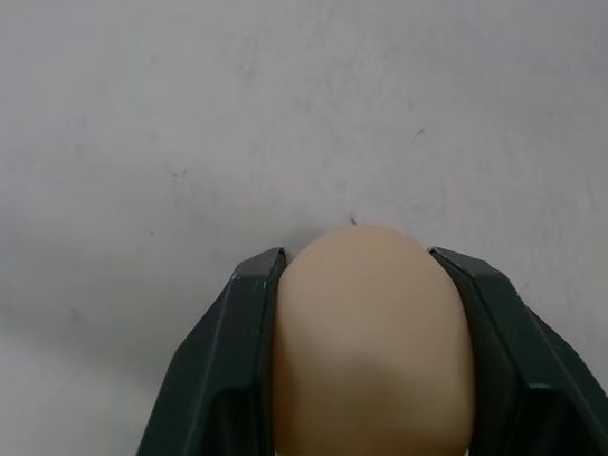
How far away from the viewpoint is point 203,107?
12.2 cm

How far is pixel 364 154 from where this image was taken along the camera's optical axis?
0.121m

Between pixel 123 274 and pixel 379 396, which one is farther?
pixel 123 274

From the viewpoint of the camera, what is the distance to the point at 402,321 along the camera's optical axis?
7.0 cm

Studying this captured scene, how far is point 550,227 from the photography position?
0.379ft

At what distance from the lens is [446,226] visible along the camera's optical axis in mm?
113

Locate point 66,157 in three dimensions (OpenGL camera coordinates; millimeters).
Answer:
(-61, 18, -113)

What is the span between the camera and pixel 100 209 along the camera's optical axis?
4.29 inches

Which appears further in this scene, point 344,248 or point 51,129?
point 51,129

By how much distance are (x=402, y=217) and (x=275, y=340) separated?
5.6 centimetres

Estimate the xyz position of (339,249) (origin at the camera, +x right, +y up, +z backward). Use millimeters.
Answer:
(7, -4, -87)

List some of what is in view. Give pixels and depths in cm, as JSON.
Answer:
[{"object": "smooth pale-orange loose egg", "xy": [372, 353], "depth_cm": 6.7}]

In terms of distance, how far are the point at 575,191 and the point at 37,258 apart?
0.140 meters

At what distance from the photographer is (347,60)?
13.2cm

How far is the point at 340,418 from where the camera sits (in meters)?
0.067

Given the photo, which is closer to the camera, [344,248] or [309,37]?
[344,248]

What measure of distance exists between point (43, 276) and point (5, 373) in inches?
0.86
